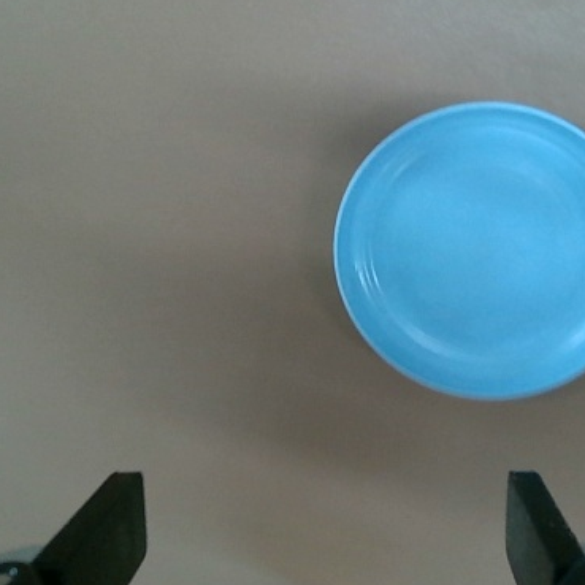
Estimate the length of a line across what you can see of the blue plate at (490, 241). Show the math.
Real size ≈ 19.7 cm
Edge pixels: (491, 103), (491, 398)
Size in pixels = 398 - 103 = 295 px
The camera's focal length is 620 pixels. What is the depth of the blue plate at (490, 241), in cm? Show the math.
Distance from the camera = focal length × real size / size in pixels = 620 × 19.7 / 295 = 41.4 cm
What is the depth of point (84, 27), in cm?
41.8
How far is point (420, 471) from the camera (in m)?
0.477
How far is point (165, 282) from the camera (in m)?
0.468
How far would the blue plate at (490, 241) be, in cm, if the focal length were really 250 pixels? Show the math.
Distance from the camera = focal length × real size / size in pixels = 250 × 19.7 / 295 = 16.7 cm
